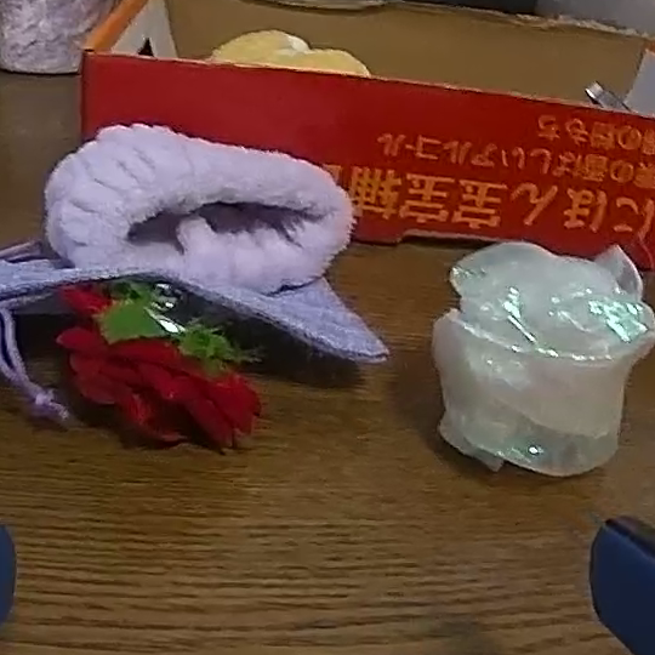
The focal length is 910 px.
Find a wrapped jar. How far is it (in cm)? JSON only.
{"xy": [540, 369], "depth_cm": 22.3}
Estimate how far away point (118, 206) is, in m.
0.281
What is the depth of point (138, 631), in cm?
18.3
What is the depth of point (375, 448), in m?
0.251
